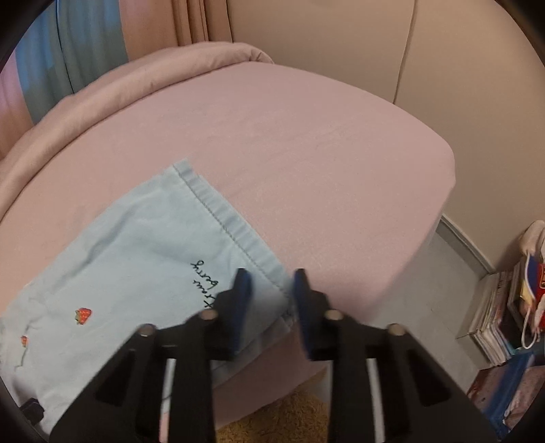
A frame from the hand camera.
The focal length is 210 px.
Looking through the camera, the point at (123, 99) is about 39 cm away.
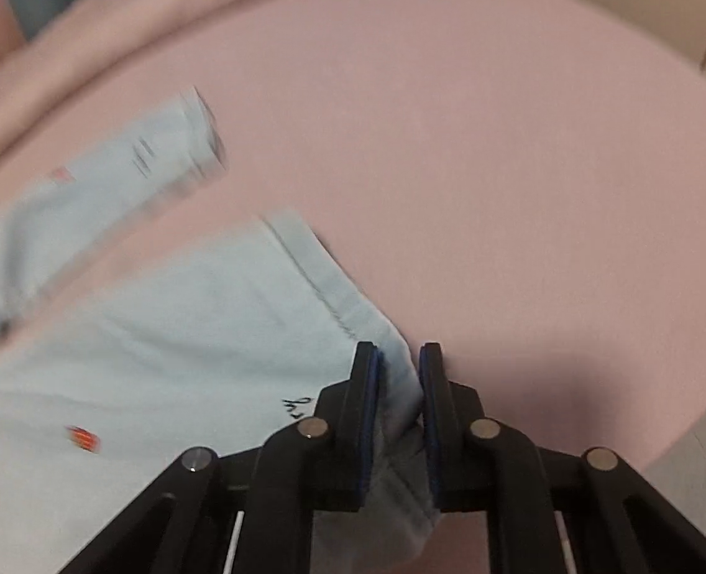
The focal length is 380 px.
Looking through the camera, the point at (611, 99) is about 20 cm away.
